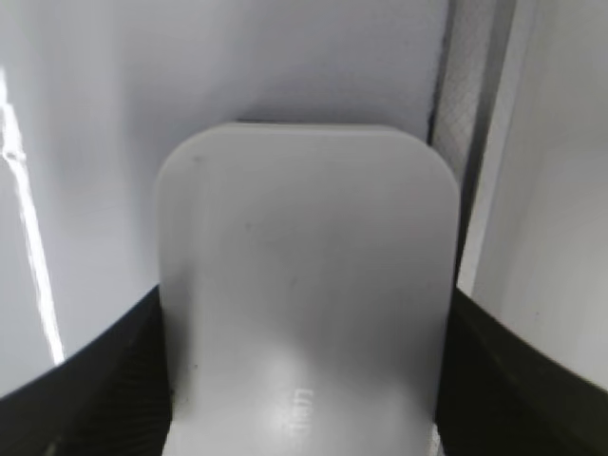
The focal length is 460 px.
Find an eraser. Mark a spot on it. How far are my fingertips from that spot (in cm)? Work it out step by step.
Where the fingertips would meet: at (301, 308), depth ≈ 12.1 cm
Eraser: at (304, 286), depth ≈ 10.3 cm
Ahead = object depth - fingertip depth = 10.3 - 12.1 = -1.8 cm
Right of the fingertips ≈ 0.1 cm
Down from the fingertips ≈ -0.9 cm
Straight-line distance = √(ahead² + right² + down²) = √((-1.8)² + 0.1² + (-0.9)²) = 2.0 cm
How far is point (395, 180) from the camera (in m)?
0.099
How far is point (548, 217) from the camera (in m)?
0.131
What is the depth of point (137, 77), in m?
0.114
